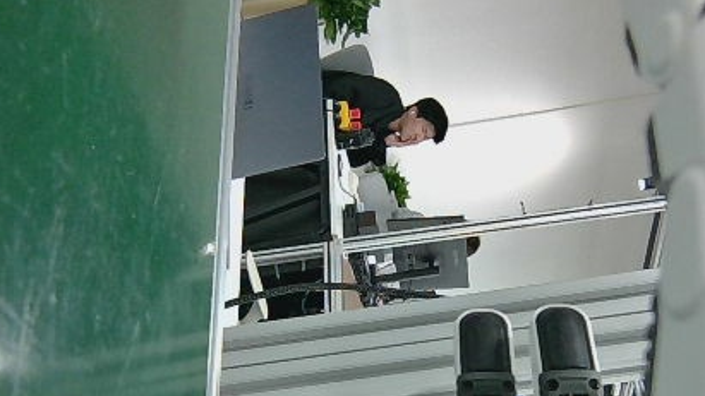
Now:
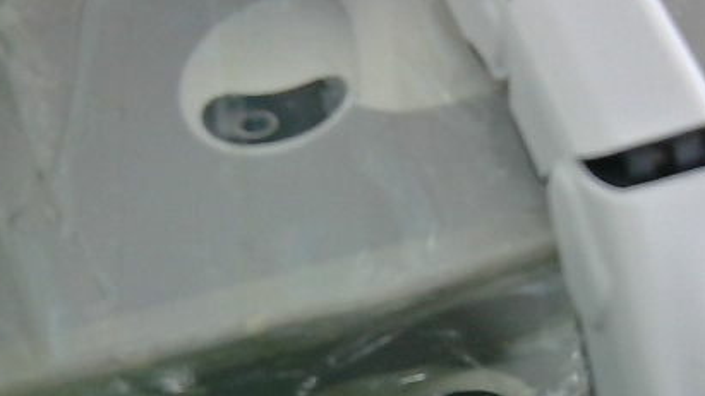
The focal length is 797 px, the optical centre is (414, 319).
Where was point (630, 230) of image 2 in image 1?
moved
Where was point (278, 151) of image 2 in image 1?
out of view
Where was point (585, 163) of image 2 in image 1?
moved
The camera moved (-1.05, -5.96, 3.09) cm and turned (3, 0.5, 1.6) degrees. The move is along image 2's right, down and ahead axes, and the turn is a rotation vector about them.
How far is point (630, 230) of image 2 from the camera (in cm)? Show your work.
In image 1: it moved, so can't triangulate
Estimated depth ≈ 8.4 cm
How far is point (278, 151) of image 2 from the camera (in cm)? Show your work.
In image 1: out of view, so can't triangulate
Estimated depth ≈ 12.6 cm
